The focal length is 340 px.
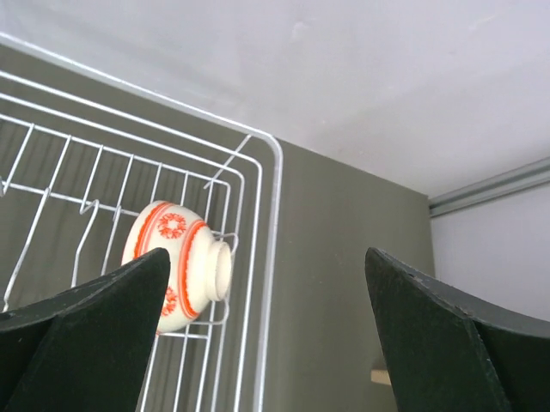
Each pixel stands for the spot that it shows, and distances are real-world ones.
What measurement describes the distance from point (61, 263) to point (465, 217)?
59.3 cm

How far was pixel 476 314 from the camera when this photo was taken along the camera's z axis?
0.257 feet

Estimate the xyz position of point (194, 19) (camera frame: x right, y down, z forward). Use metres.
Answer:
(-0.076, -0.181, 0.318)

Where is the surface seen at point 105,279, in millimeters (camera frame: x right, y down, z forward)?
(-52, 22, 103)

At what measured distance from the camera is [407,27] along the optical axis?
12.14 inches

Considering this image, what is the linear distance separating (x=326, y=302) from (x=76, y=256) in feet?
0.971

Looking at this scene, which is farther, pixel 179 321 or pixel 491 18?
pixel 491 18

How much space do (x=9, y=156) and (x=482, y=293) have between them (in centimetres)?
63.8

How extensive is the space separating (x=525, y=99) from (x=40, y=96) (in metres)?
0.528

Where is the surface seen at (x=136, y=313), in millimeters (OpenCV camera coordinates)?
(-46, 35, 111)

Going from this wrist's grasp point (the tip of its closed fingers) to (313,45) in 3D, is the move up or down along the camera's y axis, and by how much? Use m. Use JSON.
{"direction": "up", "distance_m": 0.184}

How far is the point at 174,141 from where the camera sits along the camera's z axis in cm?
39.7

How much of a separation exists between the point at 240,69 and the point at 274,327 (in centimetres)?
29.8

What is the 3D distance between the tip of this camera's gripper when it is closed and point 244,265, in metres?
0.256

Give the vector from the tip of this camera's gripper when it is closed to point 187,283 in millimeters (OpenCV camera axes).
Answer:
(-62, 36, 103)

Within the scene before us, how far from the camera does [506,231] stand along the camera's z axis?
51.8 centimetres

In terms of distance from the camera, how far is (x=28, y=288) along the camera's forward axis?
0.957 feet

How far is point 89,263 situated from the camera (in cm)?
31.9

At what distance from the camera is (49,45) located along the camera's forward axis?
355 mm

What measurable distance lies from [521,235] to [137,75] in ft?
1.876

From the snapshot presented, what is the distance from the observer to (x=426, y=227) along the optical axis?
592 mm

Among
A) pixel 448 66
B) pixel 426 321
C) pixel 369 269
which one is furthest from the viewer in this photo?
pixel 448 66

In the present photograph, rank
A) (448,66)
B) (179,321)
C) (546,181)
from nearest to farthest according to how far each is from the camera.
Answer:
(179,321) < (448,66) < (546,181)

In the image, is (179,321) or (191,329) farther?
(191,329)

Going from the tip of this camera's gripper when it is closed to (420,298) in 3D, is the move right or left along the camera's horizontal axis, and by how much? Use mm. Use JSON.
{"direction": "right", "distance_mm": 45}

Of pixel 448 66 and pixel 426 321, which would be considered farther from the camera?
pixel 448 66

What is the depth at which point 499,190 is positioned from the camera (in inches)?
21.12
